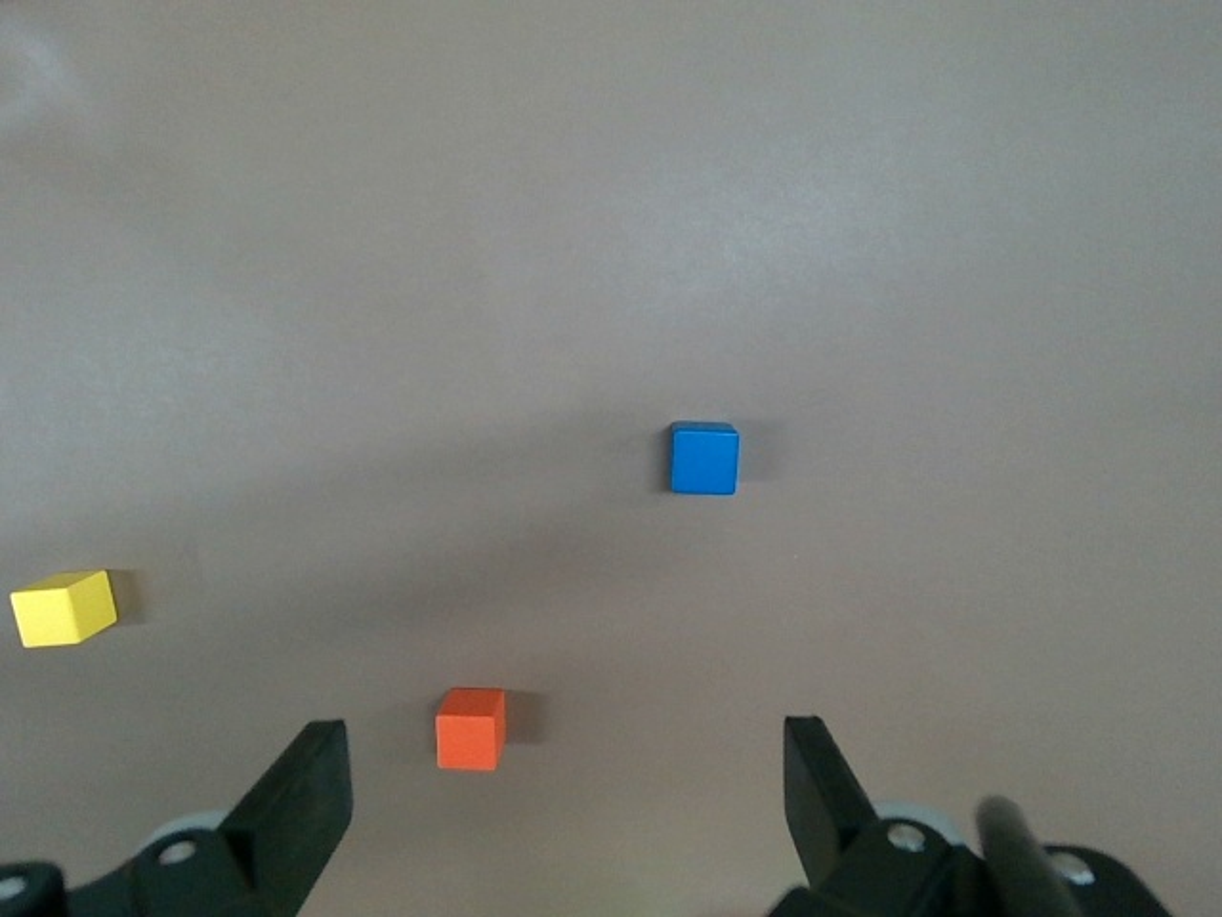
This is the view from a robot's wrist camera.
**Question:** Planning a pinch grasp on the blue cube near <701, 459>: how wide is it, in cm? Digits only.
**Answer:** 5.6

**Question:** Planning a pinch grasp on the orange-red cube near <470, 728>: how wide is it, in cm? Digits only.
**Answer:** 6.1

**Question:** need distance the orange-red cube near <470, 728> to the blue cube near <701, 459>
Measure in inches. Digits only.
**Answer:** 11.6

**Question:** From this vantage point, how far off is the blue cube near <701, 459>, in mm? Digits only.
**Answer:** 562

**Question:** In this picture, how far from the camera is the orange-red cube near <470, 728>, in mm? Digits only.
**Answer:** 612

